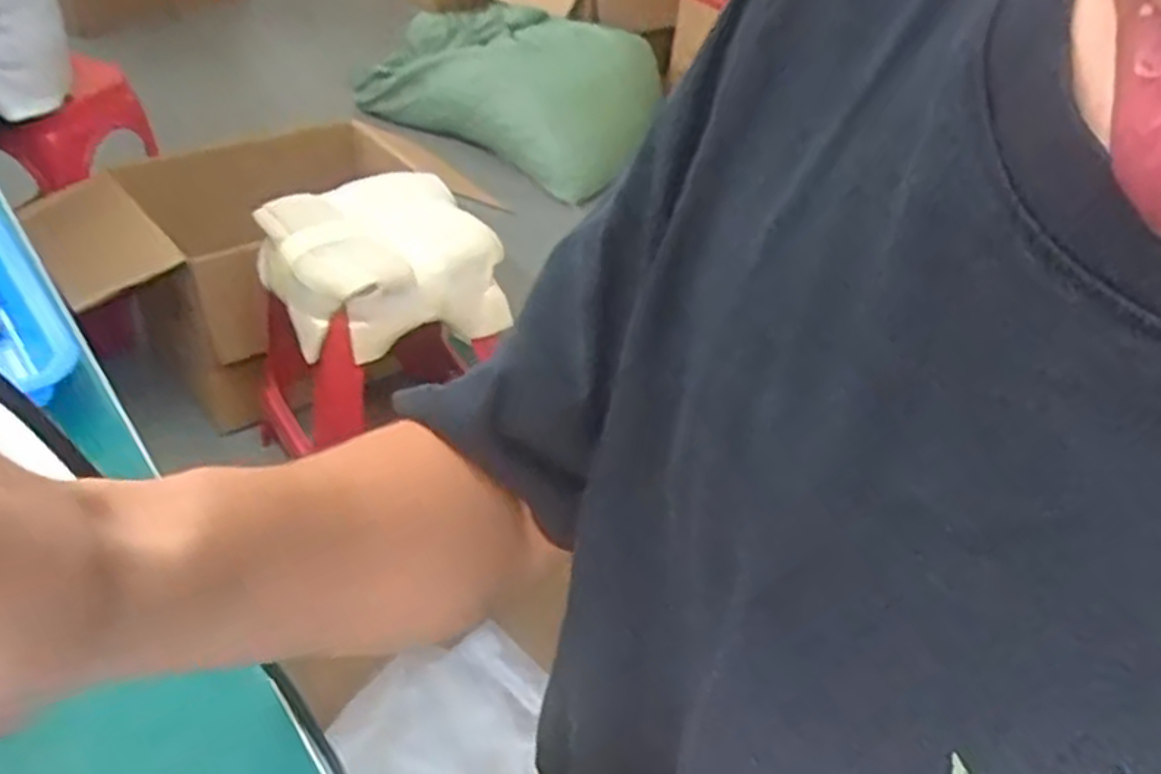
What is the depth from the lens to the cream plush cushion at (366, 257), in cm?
140.7
